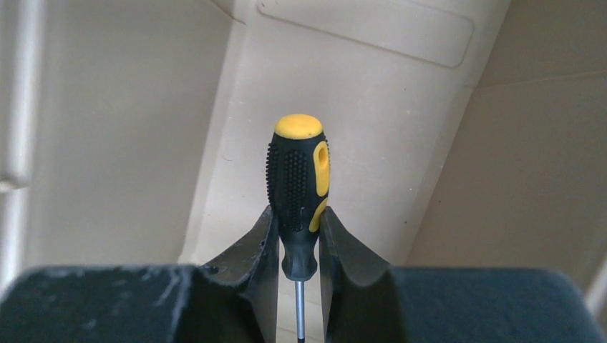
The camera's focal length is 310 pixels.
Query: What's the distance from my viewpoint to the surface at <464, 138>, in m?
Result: 0.225 m.
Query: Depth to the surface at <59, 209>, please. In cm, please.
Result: 12.6 cm.
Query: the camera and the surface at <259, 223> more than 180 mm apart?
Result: No.
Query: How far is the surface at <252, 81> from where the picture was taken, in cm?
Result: 24.8 cm.
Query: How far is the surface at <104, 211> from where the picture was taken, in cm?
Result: 15.5 cm.
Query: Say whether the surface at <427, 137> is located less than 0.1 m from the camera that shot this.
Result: No.
